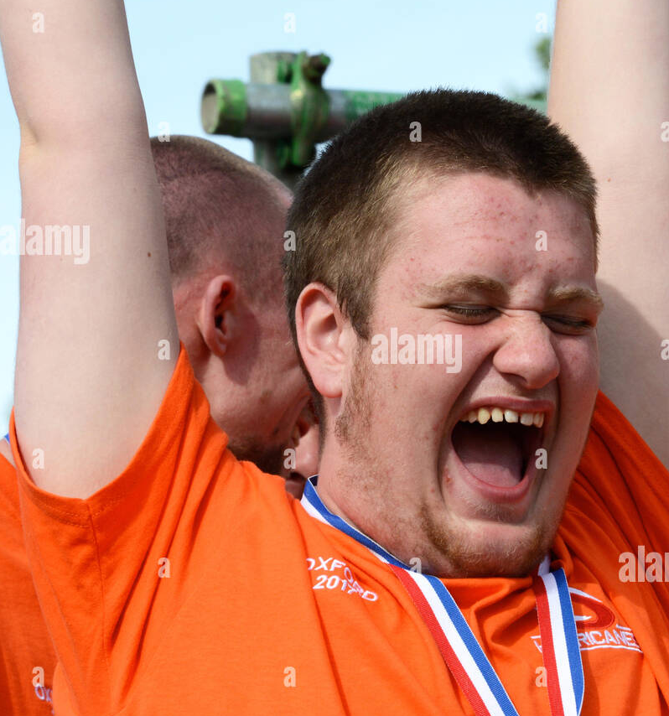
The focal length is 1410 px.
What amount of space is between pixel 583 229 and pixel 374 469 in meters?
0.44

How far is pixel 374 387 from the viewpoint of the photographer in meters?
1.91

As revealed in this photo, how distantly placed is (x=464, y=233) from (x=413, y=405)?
0.24m

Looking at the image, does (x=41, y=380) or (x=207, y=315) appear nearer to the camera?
(x=41, y=380)

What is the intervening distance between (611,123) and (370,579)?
91cm

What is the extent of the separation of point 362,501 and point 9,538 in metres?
0.56

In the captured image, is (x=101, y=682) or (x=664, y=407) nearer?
(x=101, y=682)

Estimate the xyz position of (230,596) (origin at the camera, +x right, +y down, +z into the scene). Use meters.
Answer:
(-0.13, 0.30, 1.76)

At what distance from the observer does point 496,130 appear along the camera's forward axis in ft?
6.59

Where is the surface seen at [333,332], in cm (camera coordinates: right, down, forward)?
(0, -4, 203)

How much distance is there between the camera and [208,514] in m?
1.86

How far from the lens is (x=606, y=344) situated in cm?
225

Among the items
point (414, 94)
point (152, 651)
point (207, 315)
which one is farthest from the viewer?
point (207, 315)

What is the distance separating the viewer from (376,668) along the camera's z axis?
5.66ft

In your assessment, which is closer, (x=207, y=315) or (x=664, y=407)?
(x=664, y=407)

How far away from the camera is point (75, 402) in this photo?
178 centimetres

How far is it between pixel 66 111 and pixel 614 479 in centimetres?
98

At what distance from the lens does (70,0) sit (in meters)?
1.88

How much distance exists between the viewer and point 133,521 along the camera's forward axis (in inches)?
70.8

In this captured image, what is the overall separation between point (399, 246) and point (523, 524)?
1.36 ft

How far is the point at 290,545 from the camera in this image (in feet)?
6.01

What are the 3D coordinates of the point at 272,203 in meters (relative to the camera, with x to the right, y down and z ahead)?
(-0.13, -0.33, 3.04)

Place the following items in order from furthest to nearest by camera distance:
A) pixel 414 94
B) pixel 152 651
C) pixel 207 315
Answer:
pixel 207 315 → pixel 414 94 → pixel 152 651
